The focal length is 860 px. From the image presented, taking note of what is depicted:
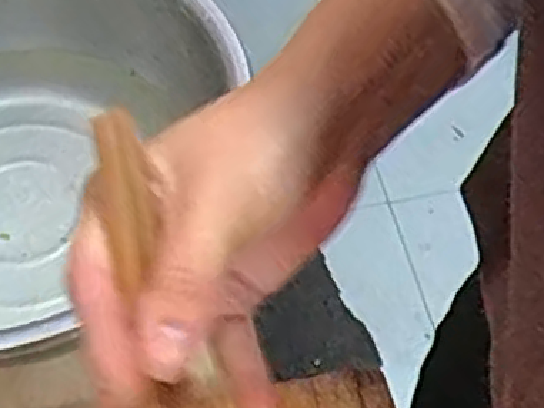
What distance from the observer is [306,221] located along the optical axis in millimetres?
271

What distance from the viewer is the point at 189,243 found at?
237 millimetres

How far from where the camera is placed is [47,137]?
1.844ft

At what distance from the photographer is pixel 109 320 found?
229mm

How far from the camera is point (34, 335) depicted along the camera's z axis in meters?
0.381

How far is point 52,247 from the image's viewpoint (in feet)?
1.704

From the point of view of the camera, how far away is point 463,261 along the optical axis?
51.7cm

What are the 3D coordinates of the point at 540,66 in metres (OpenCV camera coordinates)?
(0.059, -0.030, 0.203)

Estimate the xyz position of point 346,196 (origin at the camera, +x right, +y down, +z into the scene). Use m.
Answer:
(0.023, -0.002, 0.284)

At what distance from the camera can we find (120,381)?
22.0cm

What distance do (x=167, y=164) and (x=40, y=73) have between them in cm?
35.9

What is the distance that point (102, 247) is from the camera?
9.53 inches

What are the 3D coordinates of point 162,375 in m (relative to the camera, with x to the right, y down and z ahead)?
(-0.029, 0.046, 0.224)
